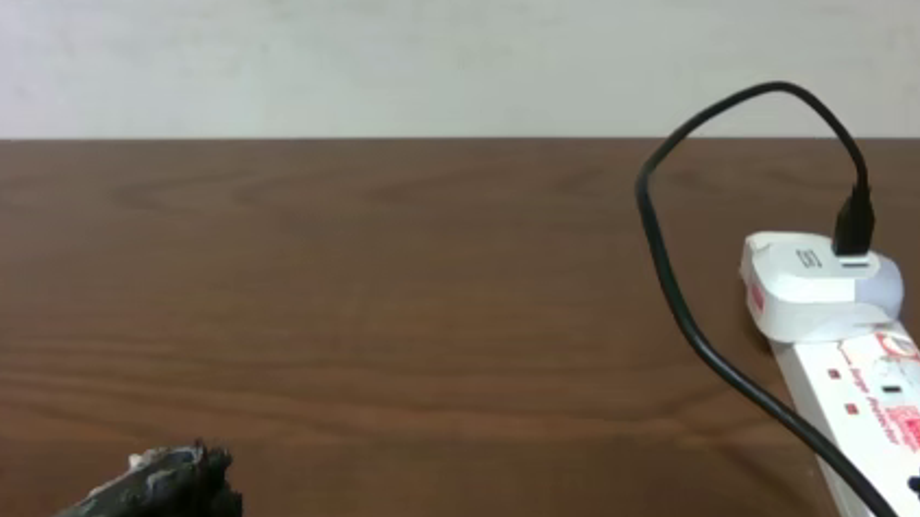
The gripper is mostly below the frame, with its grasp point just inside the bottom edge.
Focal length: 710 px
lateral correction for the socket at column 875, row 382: right
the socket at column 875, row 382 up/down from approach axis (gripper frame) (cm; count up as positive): -11.1
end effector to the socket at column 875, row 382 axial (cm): 18.7
